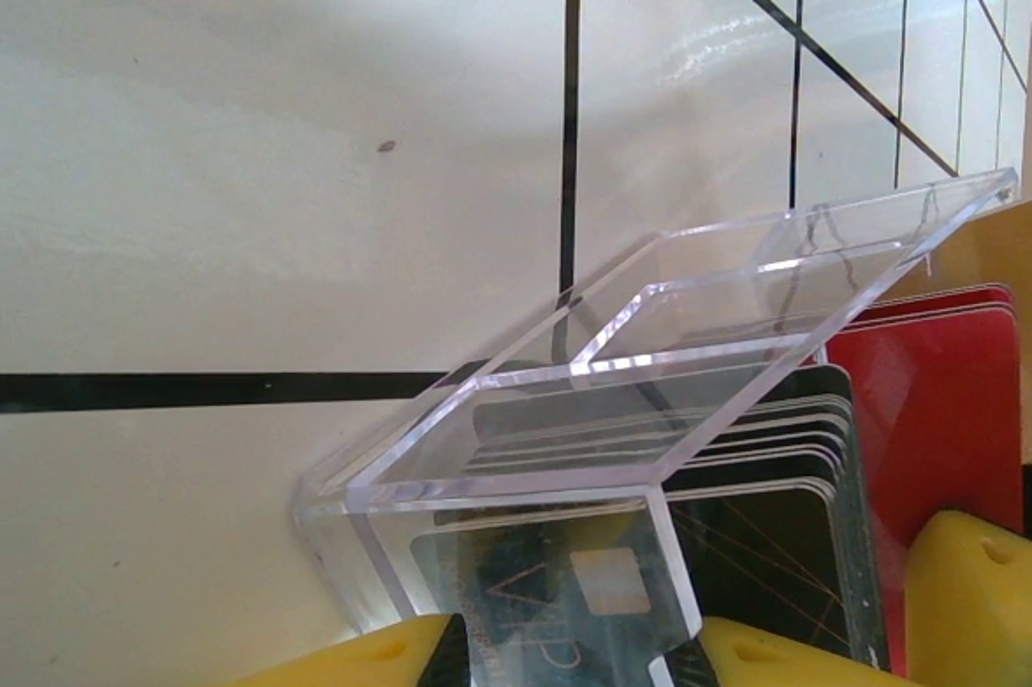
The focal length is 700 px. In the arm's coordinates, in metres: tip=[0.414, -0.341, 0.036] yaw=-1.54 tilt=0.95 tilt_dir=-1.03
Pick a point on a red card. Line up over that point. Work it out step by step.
Red card: at (936, 376)
Where the gripper would land: (569, 647)
Error right in the image ≈ 0.045 m
Error up in the image ≈ 0.036 m
Image right, in the arm's axes = (cos(yaw), sin(yaw)) = (cos(-1.54), sin(-1.54)) = (0.031, -1.000)
Image up, in the arm's axes = (-sin(yaw), cos(yaw)) = (1.000, 0.031)
Move = error right × image right + error up × image up = 0.045 × (0.031, -1.000) + 0.036 × (1.000, 0.031) = (0.037, -0.044) m
Target = tip + move = (0.414, -0.341) + (0.037, -0.044) = (0.451, -0.385) m
Distance to move = √(0.037² + (-0.044)²) = 0.057 m
Already lined up (within 0.02 m)? 0.057 ≥ 0.02, so no
